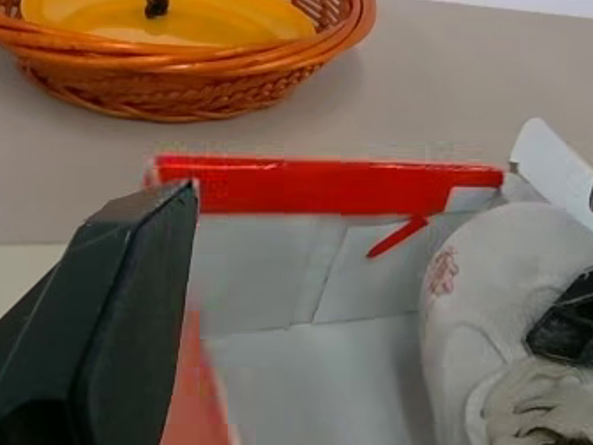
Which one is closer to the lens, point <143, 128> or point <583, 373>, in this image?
point <583, 373>
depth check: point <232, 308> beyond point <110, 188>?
no
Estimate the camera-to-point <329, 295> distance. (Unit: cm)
28.5 cm
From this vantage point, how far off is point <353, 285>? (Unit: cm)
28.5 cm
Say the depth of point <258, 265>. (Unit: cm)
26.1 cm
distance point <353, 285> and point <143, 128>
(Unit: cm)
17.5 cm
